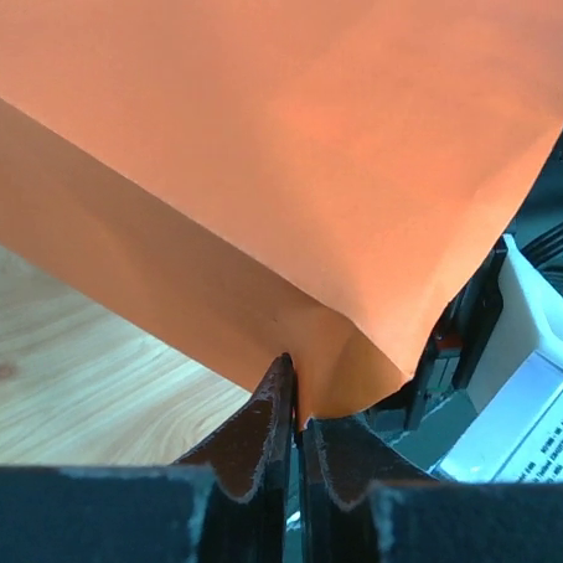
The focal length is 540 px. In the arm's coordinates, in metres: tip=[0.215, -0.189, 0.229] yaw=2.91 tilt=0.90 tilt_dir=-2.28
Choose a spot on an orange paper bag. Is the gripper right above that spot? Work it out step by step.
Orange paper bag: pixel (253, 161)
Where the gripper would land: (123, 290)
Gap right in the image ~ -0.021 m (measured parallel to the ground, though from here the point appears right of the landing spot)
Gap up in the image ~ 0.053 m
Image right, in the arm's axes = (cos(yaw), sin(yaw)) = (cos(2.91), sin(2.91)) = (-0.973, 0.230)
Image up, in the arm's axes = (-sin(yaw), cos(yaw)) = (-0.230, -0.973)
Move = gap right * image right + gap up * image up = -0.021 * (-0.973, 0.230) + 0.053 * (-0.230, -0.973) = (0.008, -0.056) m
Target = tip + move = (0.215, -0.189) + (0.008, -0.056) = (0.223, -0.245) m
Length of the move = sqrt(0.008**2 + (-0.056)**2) = 0.057 m
Lined up (within 0.02 m)? 0.057 >= 0.02, so no
